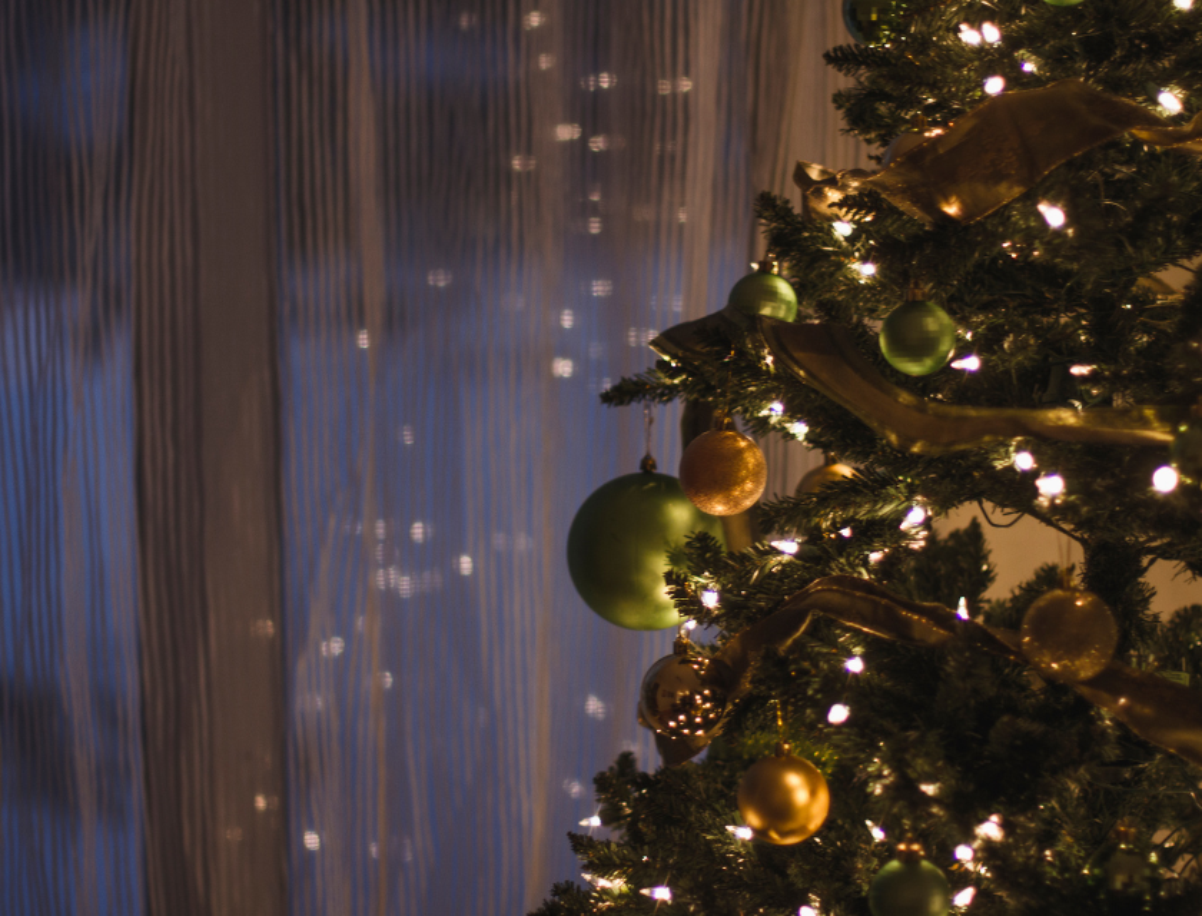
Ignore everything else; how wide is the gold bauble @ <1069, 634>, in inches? Edge to edge, the gold bauble @ <1069, 634> spans 2.1 inches.
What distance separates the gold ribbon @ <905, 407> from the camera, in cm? The gold ribbon @ <905, 407> sits 70.9 centimeters from the camera.
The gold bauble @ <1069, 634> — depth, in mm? Seen from the camera, the gold bauble @ <1069, 634> lies at a depth of 683 millimeters.
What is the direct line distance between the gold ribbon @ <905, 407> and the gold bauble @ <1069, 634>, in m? The straight-line distance between the gold ribbon @ <905, 407> and the gold bauble @ <1069, 634> is 0.154 meters.
